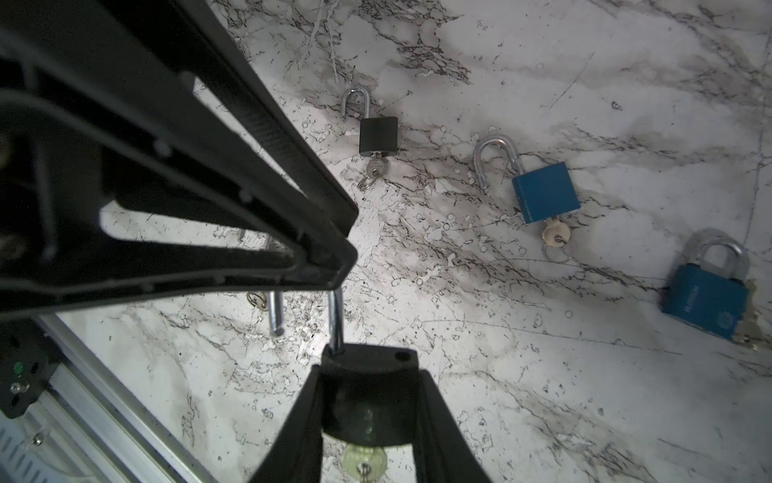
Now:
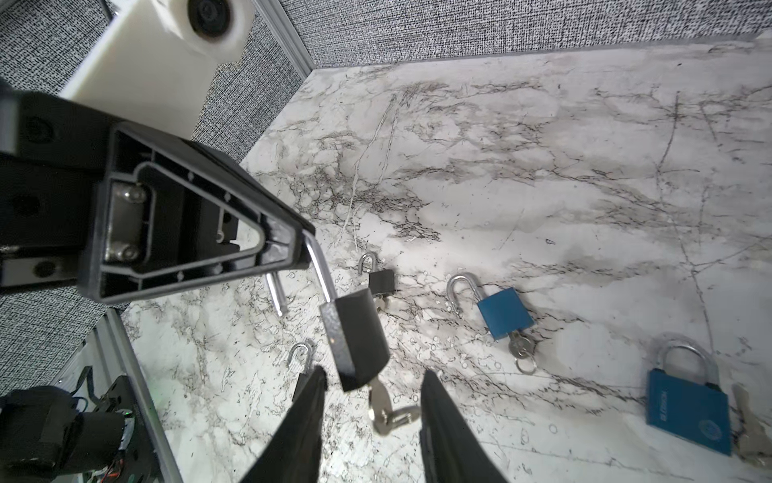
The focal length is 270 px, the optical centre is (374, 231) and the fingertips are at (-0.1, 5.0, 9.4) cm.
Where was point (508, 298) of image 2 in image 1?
[556, 177]
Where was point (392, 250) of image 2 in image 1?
[394, 87]
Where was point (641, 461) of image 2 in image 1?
[643, 340]
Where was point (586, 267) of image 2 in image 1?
[650, 146]
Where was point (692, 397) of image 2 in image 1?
[720, 292]
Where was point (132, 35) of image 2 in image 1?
out of view
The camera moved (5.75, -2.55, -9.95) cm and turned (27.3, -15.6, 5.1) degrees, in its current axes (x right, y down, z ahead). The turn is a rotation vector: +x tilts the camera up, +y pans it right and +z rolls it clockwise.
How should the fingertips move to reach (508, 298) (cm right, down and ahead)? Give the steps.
Match in image 1: (556, 177)
Lens distortion: small
Corrected for the turn = (556, 177) rotated by (-27.3, 15.6, -5.1) degrees = (691, 287)
Disparity in x = 691 − 508 = 183 px
Pixels from centre = 691 − 374 = 317 px
Depth = (focal length × move right − pixels from centre × move ahead) / disparity = (270 × 5.75 − 317 × (-9.95)) / 183 = (1552.5 − (-3154.15)) / 183 = 4706.65 / 183 = 25.7 cm
Right of the camera ≈ 12.8 cm
Down from the camera ≈ 5.9 cm
Offset = (right, down, depth) − fingertips = (12.8, 5.9, 25.7) − (-0.1, 5.0, 9.4) = (12.9, 0.9, 16.3) cm
Would closing now pinch that exact spot? no
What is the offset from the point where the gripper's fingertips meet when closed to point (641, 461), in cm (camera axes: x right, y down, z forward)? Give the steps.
Match in image 1: (643, 340)
Lens distortion: small
Corrected for the turn = (643, 340) rotated by (-27.3, 15.6, -5.1) degrees = (1157, 641)
Disparity in x = 1157 − 641 = 516 px
Pixels from centre = 1157 − 374 = 783 px
Depth = (focal length × move right − pixels from centre × move ahead) / disparity = (270 × 5.75 − 783 × (-9.95)) / 516 = (1552.5 − (-7790.85)) / 516 = 9343.35 / 516 = 18.1 cm
Right of the camera ≈ 17.9 cm
Down from the camera ≈ 14.4 cm
Offset = (right, down, depth) − fingertips = (17.9, 14.4, 18.1) − (-0.1, 5.0, 9.4) = (18.0, 9.4, 8.7) cm
Would closing now pinch that exact spot? no
